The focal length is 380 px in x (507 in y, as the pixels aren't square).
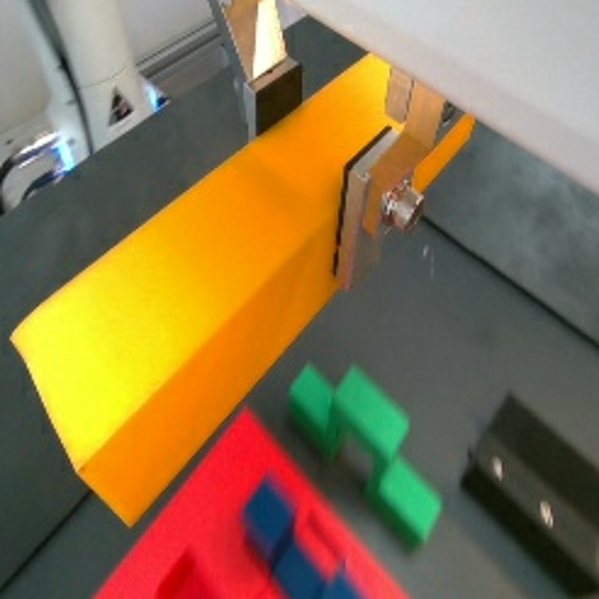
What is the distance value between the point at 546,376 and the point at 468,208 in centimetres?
19.5

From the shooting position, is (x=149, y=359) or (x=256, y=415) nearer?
(x=149, y=359)

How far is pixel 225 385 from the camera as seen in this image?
0.124 m

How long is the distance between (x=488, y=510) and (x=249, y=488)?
240mm

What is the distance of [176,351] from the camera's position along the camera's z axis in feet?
0.341

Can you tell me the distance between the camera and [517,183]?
1.690 ft

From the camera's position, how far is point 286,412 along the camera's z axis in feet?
1.412

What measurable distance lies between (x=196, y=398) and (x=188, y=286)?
0.026 m

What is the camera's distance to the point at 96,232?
0.377 metres

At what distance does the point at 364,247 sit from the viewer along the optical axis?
0.138 metres

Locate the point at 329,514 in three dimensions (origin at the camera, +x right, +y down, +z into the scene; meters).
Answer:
(0.026, 0.139, 0.328)

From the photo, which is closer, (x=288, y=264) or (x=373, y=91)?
(x=288, y=264)

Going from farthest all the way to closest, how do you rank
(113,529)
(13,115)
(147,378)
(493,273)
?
(13,115) → (493,273) → (113,529) → (147,378)

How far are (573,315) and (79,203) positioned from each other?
1.908ft

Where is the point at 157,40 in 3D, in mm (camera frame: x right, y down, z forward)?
(-303, -414, 795)

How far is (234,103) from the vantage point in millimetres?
466

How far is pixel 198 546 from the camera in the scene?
31.2 cm

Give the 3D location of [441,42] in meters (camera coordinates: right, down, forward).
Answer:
(0.023, -0.031, 0.061)

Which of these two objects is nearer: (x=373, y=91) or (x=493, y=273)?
(x=373, y=91)

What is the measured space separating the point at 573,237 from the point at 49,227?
1.957ft

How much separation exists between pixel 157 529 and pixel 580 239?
538 millimetres

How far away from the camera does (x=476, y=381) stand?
0.455 metres

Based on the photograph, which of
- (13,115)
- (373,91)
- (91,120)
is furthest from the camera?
(13,115)
